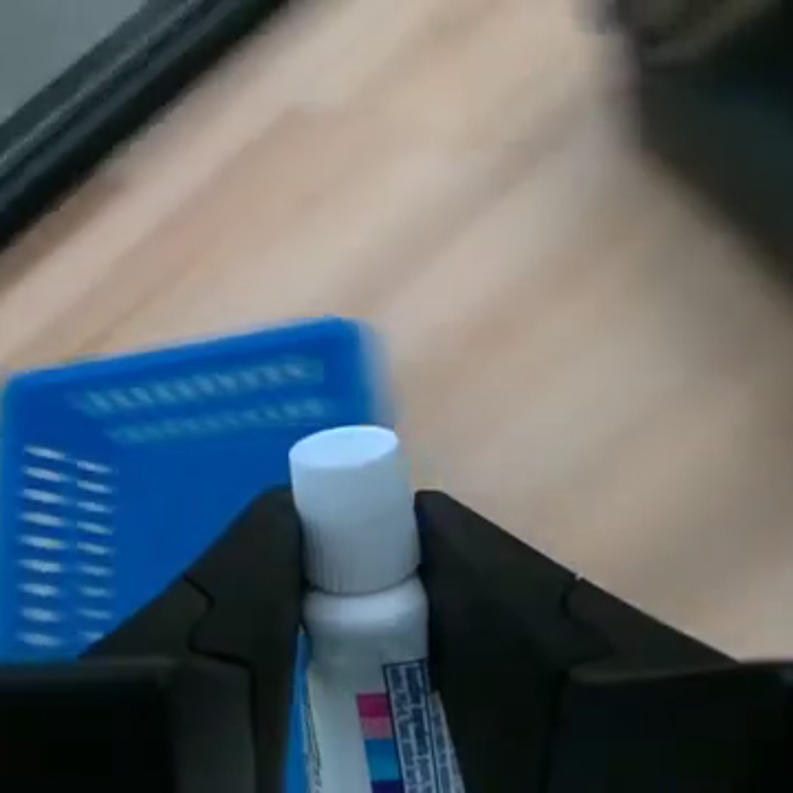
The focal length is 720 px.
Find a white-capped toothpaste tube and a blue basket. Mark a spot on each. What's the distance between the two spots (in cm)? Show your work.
White-capped toothpaste tube: pixel (373, 719), depth ≈ 8.9 cm
Blue basket: pixel (144, 439), depth ≈ 25.0 cm
Difference across the image ≈ 6.8 cm
Depth difference = 25.0 - 8.9 = 16.1 cm
Straight-line distance = √(difference across the image² + depth difference²) = √(6.8² + 16.1²) = 17.5 cm
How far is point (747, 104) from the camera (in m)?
0.237
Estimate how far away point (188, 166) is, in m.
0.286
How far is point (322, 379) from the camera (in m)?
0.211
